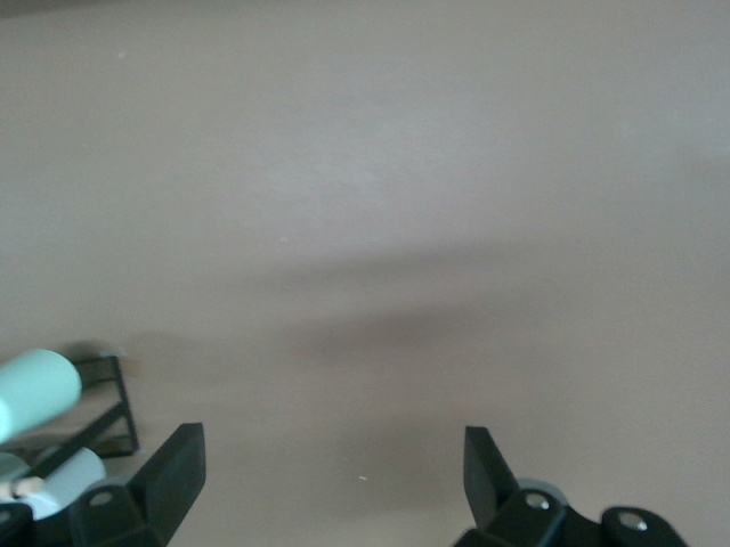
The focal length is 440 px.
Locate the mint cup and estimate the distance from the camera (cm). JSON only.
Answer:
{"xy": [35, 389], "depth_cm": 43.0}

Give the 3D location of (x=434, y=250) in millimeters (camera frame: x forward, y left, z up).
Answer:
(534, -80, 30)

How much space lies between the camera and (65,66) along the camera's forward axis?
1.630 ft

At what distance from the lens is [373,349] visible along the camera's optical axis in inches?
21.73

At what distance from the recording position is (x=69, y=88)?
501 millimetres

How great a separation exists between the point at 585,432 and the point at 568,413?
0.037 m

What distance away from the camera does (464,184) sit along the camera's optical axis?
522mm

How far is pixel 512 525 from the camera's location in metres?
0.096

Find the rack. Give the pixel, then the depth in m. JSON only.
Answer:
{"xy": [110, 415], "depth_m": 0.520}

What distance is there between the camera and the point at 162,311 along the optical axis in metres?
0.542

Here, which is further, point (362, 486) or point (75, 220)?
point (362, 486)

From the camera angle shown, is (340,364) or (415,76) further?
(340,364)

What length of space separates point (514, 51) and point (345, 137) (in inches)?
8.52

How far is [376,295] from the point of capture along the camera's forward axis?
542 mm

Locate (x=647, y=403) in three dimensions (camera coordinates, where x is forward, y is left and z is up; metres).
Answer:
(0.567, -0.362, -0.167)

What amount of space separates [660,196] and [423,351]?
34.2cm

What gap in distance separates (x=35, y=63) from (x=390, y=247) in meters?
0.455

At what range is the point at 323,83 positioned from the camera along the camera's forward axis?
50.3cm
